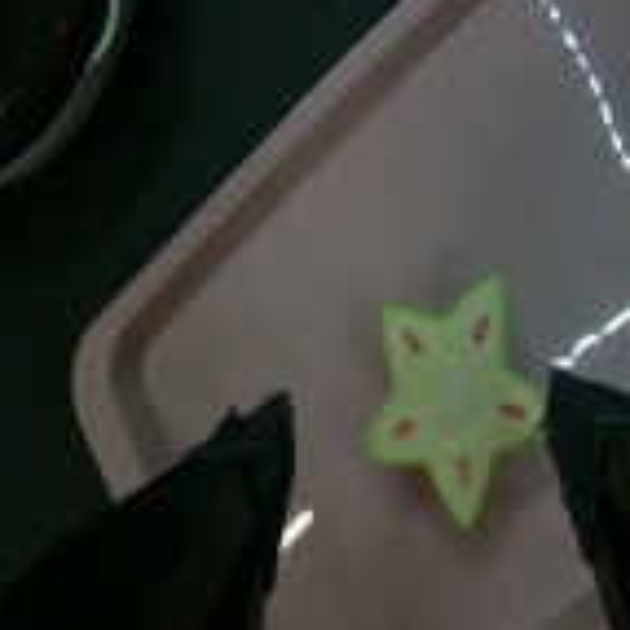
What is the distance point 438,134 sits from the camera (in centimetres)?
20.6

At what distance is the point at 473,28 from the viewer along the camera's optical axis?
0.204 metres

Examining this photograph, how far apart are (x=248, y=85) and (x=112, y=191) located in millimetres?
49

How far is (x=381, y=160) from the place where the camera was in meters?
0.209

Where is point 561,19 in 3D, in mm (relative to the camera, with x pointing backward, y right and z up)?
(-199, 73, 66)

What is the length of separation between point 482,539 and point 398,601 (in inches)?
1.19

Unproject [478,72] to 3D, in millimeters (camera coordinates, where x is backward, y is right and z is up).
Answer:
(-204, 49, 54)

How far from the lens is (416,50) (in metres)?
0.203

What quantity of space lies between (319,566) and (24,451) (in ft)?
0.323

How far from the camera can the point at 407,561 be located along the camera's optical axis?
214 mm

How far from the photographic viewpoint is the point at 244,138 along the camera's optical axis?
0.214 meters

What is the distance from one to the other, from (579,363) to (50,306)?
0.541 feet

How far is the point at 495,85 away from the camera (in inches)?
7.99

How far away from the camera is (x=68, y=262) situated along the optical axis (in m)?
0.226

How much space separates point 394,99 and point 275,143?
1.46 inches

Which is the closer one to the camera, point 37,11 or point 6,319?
point 37,11

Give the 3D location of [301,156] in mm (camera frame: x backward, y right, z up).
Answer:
(-208, -4, 35)

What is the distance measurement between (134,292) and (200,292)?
0.76 inches

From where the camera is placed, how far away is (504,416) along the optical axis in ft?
0.630
